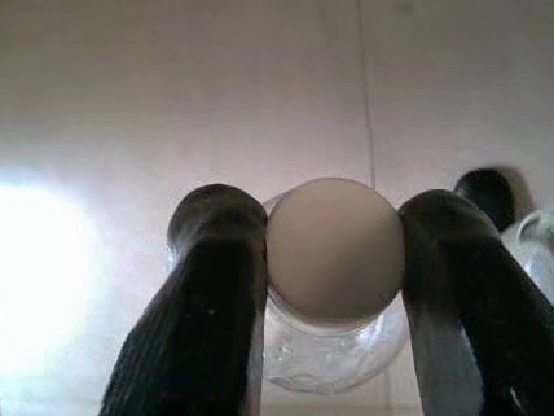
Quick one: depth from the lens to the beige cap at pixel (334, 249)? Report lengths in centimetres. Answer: Close to 9.1 centimetres.
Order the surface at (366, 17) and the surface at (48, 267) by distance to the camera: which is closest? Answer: The surface at (366, 17) is closer to the camera.
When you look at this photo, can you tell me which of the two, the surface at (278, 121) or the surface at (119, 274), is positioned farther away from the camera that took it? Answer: The surface at (119, 274) is deeper.
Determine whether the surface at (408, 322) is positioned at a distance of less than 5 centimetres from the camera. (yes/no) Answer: No
